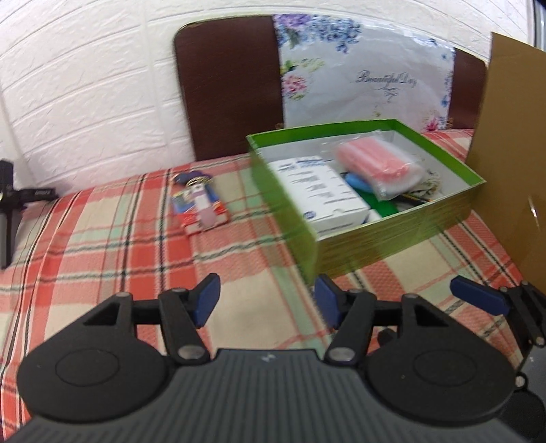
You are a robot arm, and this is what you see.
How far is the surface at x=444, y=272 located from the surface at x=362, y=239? 126 mm.
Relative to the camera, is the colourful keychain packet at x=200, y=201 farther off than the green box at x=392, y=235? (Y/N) Y.
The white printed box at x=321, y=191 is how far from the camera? 256 mm.
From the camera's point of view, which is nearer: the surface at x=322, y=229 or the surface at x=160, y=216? The surface at x=322, y=229.
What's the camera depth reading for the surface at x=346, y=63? 383 mm.
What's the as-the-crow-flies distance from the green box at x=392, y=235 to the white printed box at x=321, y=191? 85 mm.
